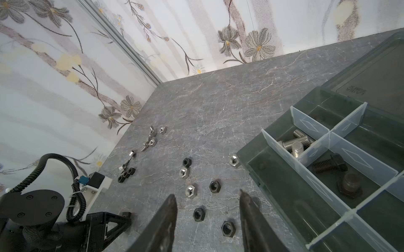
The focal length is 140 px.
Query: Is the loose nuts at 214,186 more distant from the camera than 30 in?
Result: No
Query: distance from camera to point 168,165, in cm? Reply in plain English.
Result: Looking through the camera, point 168,165 is about 41.5 cm away.
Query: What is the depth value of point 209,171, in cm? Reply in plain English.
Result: The distance from the camera to point 209,171 is 33.7 cm.
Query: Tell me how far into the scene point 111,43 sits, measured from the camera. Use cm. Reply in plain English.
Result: From where the picture was taken, point 111,43 is about 67.4 cm away.
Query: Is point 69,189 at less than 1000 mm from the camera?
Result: Yes
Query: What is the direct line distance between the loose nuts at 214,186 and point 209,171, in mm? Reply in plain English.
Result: The direct distance between the loose nuts at 214,186 and point 209,171 works out to 38 mm.
